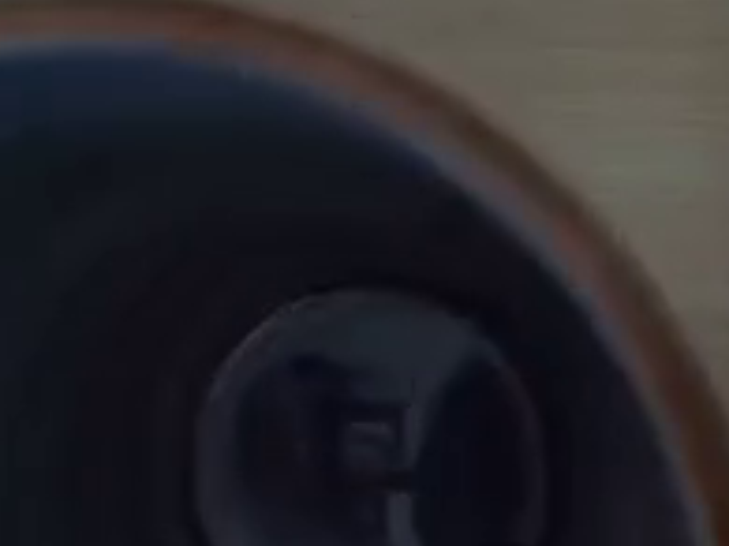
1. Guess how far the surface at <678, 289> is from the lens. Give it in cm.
17.2
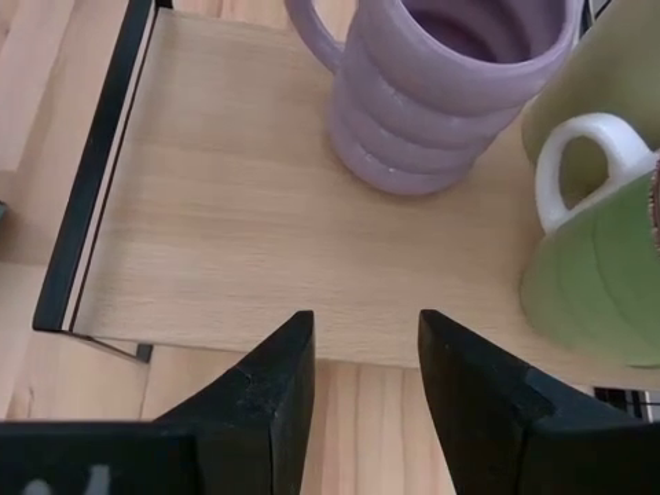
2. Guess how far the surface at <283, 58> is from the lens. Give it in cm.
27.2
